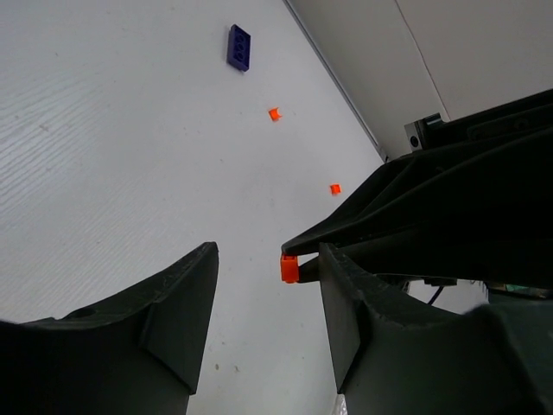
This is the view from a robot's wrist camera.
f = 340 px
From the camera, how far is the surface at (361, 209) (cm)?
17.1 cm
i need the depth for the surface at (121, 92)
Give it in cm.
35.3 cm
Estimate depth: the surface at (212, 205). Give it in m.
0.403 m
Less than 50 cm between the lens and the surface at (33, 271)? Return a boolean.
true
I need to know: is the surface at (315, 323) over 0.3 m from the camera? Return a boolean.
true
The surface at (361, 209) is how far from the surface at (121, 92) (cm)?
30.2 cm
